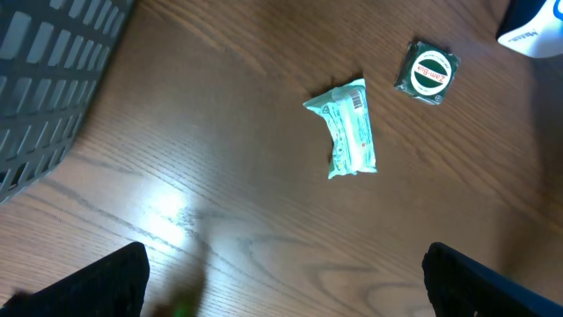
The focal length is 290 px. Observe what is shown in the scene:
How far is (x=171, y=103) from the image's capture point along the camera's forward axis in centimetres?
34.2

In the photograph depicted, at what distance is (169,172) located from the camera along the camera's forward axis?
0.36m

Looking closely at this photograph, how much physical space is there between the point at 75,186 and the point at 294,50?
12.34 inches

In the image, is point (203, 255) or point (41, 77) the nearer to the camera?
point (41, 77)

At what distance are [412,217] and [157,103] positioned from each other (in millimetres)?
393

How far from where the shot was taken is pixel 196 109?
349 mm

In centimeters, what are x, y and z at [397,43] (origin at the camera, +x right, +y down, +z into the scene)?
(15.2, -15.4, 37.9)

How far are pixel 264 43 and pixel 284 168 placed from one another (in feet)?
0.52

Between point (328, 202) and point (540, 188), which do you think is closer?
point (328, 202)

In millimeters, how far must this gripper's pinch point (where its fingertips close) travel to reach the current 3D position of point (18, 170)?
253

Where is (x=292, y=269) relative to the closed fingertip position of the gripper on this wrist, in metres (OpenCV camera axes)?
(0.014, 0.126, 0.321)

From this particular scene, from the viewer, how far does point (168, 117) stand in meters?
0.34

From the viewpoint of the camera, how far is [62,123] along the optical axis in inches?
10.69

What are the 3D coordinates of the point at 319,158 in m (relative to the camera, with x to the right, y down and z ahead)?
(0.049, -0.002, 0.390)

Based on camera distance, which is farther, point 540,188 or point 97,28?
point 540,188

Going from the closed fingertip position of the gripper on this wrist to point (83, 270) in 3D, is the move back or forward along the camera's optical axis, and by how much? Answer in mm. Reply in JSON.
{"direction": "back", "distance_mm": 25}

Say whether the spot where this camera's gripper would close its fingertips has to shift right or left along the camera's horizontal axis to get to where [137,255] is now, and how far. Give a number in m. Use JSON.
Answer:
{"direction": "left", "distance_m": 0.044}

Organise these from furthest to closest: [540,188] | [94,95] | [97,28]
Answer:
[540,188], [94,95], [97,28]

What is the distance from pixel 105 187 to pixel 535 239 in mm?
682

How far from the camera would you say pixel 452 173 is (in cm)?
43.5

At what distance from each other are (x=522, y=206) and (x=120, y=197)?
0.62 meters

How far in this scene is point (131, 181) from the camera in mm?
351

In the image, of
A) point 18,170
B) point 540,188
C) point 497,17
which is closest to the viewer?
point 18,170

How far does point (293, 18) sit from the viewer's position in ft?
1.14

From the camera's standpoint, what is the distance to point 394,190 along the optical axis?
42.2cm

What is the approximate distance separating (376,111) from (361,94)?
1.94 inches

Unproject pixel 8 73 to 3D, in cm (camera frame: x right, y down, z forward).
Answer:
(-16.2, -5.0, 16.7)
